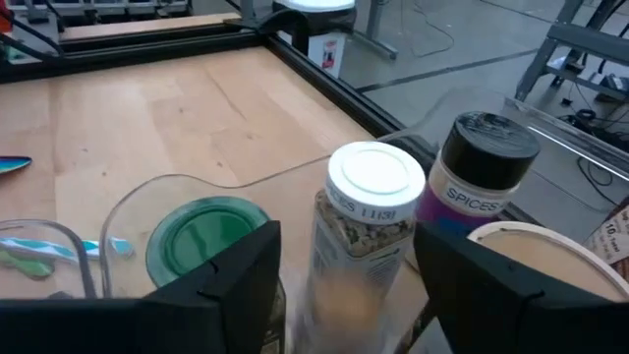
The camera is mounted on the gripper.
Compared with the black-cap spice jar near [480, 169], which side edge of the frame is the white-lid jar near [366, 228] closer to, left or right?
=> left
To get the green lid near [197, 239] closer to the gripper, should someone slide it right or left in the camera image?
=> right
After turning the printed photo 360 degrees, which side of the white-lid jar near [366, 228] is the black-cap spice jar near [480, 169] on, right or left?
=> right
